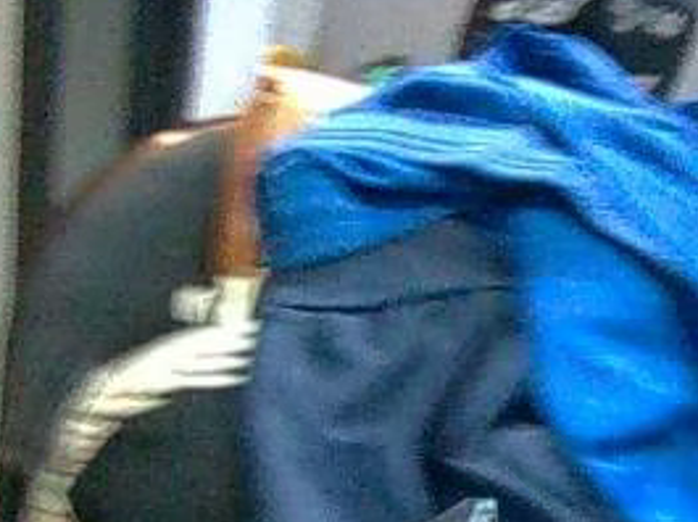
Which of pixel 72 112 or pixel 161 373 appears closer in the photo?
pixel 161 373

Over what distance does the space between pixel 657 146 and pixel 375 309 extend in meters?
0.117

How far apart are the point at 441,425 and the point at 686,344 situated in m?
0.089

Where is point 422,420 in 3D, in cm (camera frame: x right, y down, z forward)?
(2.1, 4.5, 30.4)

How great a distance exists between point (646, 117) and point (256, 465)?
0.193 meters

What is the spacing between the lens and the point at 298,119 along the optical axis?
0.457m

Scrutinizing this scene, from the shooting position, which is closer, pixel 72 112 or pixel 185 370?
pixel 185 370

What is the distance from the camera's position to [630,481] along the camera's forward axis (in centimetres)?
29.5

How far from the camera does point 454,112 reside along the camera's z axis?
1.294 feet

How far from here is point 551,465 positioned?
11.61 inches

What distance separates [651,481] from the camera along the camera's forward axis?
29.9 cm

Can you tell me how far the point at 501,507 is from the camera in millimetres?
286

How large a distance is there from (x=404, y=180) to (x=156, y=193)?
197mm

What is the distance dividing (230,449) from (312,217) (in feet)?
0.334

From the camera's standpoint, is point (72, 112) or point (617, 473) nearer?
point (617, 473)

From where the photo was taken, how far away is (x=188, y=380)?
31.0 centimetres

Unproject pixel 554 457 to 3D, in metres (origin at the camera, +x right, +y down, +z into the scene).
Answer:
(0.058, 0.056, 0.298)

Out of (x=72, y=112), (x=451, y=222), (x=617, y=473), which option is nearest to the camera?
(x=617, y=473)

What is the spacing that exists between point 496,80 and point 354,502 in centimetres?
18.0

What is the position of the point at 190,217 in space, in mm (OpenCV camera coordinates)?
(-72, -19, 529)

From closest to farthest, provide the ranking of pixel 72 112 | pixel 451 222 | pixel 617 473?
pixel 617 473 → pixel 451 222 → pixel 72 112

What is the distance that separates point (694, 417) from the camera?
0.322 meters

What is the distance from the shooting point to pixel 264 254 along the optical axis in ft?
1.227
